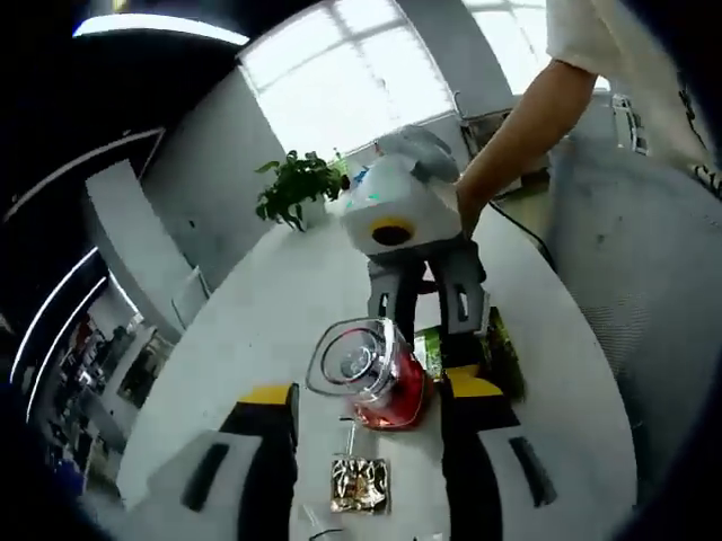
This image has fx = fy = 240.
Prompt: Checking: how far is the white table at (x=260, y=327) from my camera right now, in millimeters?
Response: 500 mm.

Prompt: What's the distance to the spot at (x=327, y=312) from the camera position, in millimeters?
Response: 424 mm.

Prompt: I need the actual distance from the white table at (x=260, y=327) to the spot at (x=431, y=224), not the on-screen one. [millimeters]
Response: 484 mm.

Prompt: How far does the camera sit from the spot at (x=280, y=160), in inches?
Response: 88.1 in.

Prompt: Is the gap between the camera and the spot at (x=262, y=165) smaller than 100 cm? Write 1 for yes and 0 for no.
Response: 0

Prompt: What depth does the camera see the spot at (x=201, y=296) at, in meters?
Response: 1.118 m.

